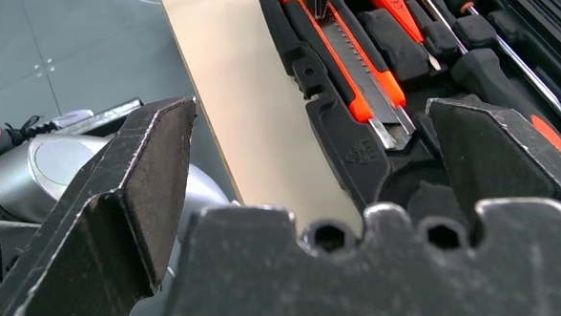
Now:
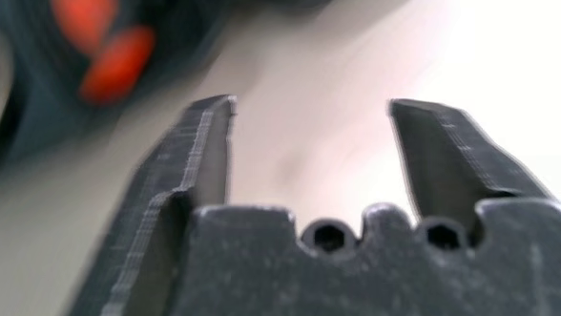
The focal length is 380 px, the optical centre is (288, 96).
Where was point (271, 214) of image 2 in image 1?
on the gripper
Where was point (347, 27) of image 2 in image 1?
out of view
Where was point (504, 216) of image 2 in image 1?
on the gripper
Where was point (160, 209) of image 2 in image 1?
on the gripper
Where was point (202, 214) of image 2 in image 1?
on the gripper
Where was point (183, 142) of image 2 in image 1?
on the gripper
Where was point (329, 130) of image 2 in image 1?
out of view
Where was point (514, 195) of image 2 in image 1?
on the gripper
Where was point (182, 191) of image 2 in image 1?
on the gripper
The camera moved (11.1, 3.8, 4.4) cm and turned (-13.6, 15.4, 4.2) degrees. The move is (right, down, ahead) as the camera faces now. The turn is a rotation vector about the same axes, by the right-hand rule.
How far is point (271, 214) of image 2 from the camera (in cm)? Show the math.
In image 1: it moves with the camera, so can't triangulate
Depth ≈ 6.0 cm
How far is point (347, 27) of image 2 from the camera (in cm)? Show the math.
In image 1: out of view, so can't triangulate
Depth ≈ 17.4 cm
